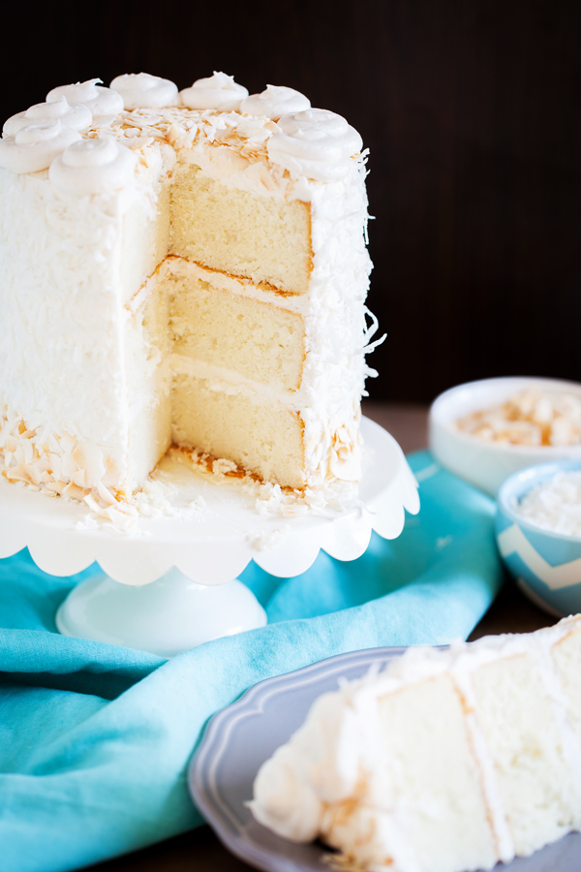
In this picture, how far from the camera is the cake layer at (240, 231)?
632 mm
will need to grip the frosting rosette at (315, 144), how wide is it
40 mm
Straight-line distance, the frosting rosette at (315, 144) to the cake layer at (240, 231)?
62 mm
Report the point-to-point distance between the cake stand pedestal base at (159, 613) and the bottom cake layer at (238, 430).
95 mm
Figure out the length of the cake stand pedestal base at (159, 613).
100 mm
